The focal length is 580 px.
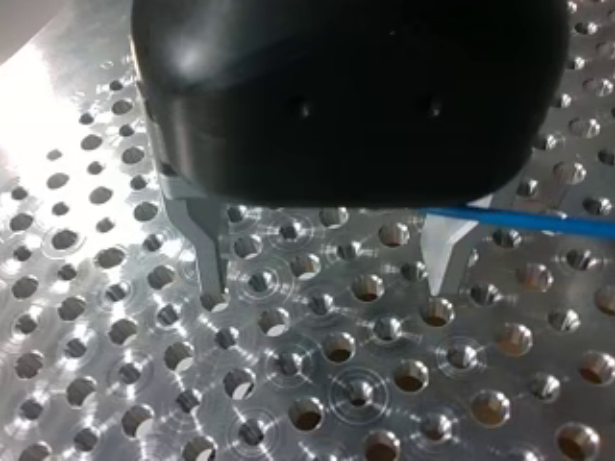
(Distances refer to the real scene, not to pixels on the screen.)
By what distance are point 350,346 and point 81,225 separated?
0.334 ft

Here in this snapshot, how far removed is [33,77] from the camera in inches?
9.80

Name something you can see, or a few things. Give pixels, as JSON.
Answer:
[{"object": "cable", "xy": [565, 225]}]

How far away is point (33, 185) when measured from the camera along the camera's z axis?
0.211 metres

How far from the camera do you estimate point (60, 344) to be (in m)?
0.170

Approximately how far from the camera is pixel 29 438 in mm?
154

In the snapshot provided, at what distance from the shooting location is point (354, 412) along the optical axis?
0.148m

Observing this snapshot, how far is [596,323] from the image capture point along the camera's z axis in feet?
0.502

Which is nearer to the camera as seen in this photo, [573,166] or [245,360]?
[245,360]

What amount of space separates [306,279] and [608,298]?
8.2 centimetres

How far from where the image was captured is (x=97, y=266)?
0.610ft

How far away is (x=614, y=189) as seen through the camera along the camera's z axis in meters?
0.177

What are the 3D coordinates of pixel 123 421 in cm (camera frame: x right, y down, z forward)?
(-4.9, 5.1, 15.4)

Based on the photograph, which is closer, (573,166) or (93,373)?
(93,373)

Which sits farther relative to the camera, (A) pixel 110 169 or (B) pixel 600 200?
(A) pixel 110 169

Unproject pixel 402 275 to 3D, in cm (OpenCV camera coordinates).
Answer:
(2.7, 1.3, 16.9)

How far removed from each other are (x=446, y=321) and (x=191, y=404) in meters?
0.073
